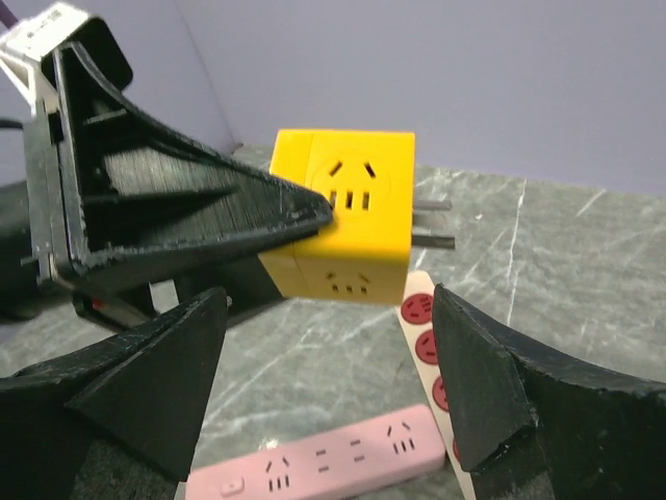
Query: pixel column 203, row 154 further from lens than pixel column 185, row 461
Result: yes
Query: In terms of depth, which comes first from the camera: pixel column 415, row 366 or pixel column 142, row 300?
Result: pixel column 142, row 300
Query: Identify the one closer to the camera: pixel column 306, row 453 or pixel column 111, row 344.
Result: pixel column 111, row 344
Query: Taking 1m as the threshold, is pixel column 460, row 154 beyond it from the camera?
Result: no
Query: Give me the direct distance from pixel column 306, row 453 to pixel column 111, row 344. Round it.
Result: 0.27m
